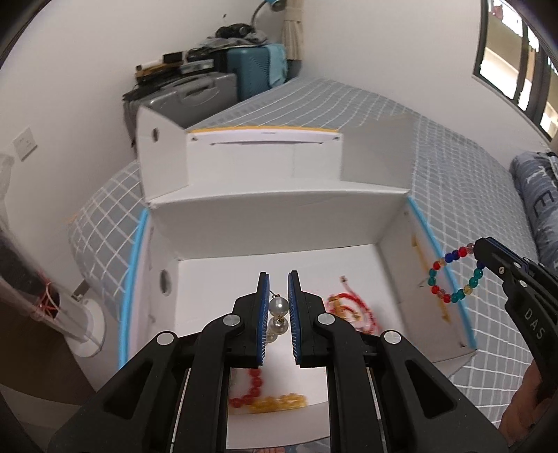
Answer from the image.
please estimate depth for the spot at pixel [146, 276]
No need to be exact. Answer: 7 inches.
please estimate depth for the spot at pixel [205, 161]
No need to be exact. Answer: 16 inches.
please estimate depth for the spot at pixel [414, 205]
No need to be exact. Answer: 9 inches.
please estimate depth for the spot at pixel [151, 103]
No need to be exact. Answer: 20 inches.
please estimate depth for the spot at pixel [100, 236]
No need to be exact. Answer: 12 inches.
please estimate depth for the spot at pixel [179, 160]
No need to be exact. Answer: 13 inches.
